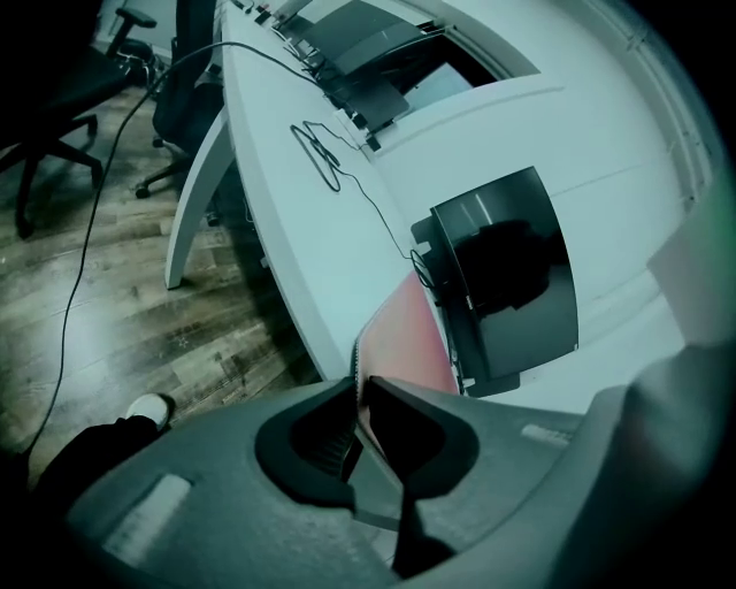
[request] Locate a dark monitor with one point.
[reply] <506, 270>
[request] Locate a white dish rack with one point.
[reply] I can't tell, because I don't see any white dish rack.
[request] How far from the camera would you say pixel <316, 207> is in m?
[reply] I'd say 0.14 m.
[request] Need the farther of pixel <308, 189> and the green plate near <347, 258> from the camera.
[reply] I'd need a view that shows the green plate, and this one doesn't.
